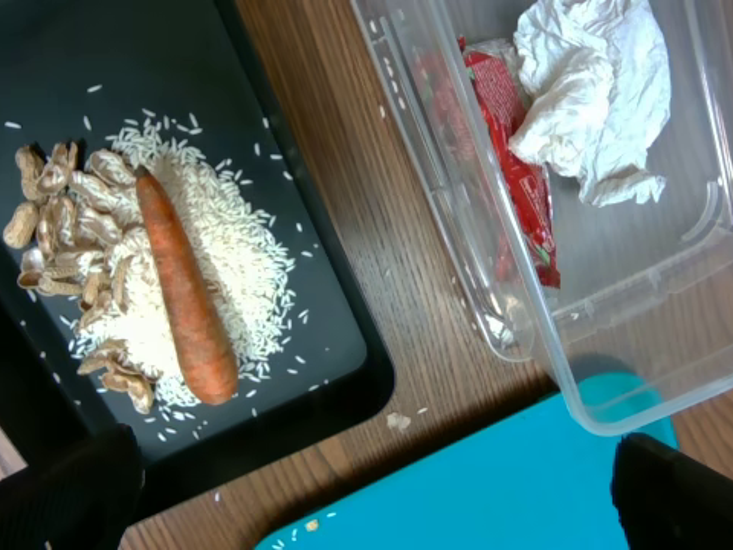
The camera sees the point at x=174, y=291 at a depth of 9.8 in.
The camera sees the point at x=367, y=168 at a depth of 10.8 in.
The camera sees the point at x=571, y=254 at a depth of 11.8 in.
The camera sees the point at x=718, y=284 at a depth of 12.8 in.
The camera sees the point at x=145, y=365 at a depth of 10.9 in.
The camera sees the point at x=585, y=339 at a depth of 12.6 in.
